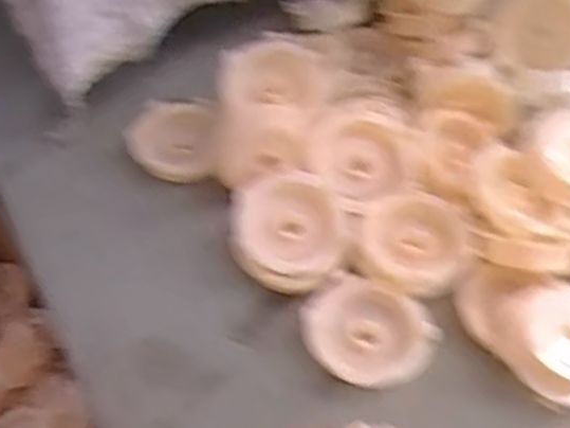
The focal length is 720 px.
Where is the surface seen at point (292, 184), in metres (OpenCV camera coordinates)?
(0.004, -0.016, 0.392)

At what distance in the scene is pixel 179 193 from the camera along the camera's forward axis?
43.6cm

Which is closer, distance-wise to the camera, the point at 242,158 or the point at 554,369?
the point at 554,369

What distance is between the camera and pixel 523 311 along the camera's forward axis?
360 mm

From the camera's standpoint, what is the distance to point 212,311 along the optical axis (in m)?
0.38

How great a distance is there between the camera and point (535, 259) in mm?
366

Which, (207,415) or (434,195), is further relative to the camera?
(434,195)

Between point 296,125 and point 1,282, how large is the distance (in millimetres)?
618

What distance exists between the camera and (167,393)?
0.35 metres

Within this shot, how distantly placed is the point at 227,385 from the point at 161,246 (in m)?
0.10

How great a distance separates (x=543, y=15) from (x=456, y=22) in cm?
5.2

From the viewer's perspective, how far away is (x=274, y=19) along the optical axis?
53.1 cm

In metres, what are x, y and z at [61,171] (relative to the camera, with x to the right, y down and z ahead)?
(-0.140, -0.027, 0.455)

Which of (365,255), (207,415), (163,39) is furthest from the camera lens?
(163,39)

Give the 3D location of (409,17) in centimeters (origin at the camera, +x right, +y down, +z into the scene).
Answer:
(8.2, -12.9, 47.5)

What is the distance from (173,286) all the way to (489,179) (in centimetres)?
18.0

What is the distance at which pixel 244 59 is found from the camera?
0.43 m

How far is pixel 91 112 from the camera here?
0.45 m

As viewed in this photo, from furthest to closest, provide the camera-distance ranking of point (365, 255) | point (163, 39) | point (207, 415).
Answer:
point (163, 39)
point (365, 255)
point (207, 415)

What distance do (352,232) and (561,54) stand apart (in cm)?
19.3

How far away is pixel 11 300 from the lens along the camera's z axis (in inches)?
34.97

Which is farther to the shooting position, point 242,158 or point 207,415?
point 242,158

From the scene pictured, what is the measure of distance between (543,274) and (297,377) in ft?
0.45
